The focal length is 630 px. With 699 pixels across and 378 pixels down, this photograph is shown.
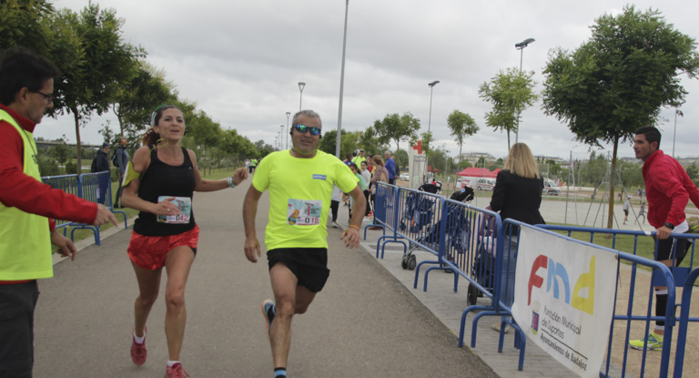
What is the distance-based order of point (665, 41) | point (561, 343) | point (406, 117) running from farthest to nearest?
point (406, 117), point (665, 41), point (561, 343)

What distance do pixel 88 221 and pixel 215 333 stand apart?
3.20 m

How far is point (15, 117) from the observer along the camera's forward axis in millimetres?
3116

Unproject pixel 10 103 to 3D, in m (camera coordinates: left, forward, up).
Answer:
(1.56, 3.12, 0.39)

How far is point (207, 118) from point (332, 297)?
5210cm

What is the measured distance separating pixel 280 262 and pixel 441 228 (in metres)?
3.94

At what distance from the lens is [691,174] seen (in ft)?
200

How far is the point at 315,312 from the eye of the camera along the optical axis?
22.4ft

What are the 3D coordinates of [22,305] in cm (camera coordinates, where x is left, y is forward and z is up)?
(149, 304, -54)

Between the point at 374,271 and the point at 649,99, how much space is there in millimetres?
10159

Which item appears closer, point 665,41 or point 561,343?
point 561,343

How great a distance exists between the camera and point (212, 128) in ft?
204

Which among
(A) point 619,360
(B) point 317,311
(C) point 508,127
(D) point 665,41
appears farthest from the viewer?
(C) point 508,127

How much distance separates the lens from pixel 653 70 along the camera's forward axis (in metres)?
15.5

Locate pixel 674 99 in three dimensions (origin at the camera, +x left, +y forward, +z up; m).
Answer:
(-8.51, 16.03, 2.34)

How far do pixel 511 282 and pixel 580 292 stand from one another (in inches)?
76.8

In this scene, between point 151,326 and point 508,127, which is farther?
point 508,127

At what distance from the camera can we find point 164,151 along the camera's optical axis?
470cm

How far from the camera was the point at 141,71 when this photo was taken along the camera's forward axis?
30.0m

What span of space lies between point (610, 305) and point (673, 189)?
8.86ft

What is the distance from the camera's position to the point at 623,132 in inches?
657

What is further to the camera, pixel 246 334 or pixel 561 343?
pixel 246 334

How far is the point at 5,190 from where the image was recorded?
284 cm
